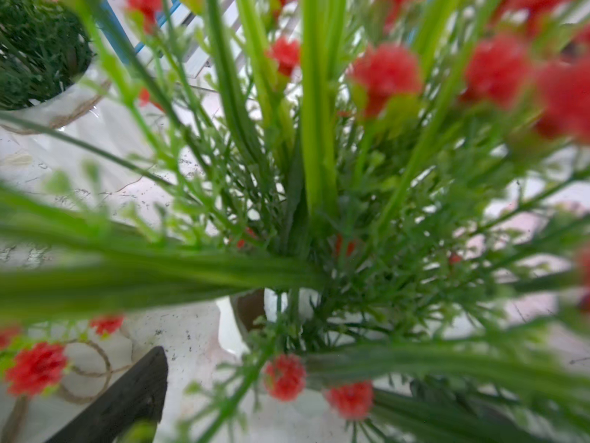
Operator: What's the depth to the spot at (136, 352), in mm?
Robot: 161 millimetres
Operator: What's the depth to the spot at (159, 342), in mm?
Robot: 162 millimetres
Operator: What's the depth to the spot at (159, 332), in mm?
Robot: 165 millimetres
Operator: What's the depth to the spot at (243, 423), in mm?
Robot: 140 millimetres
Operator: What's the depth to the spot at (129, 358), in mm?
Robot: 158 millimetres
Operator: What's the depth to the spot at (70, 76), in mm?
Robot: 150 millimetres
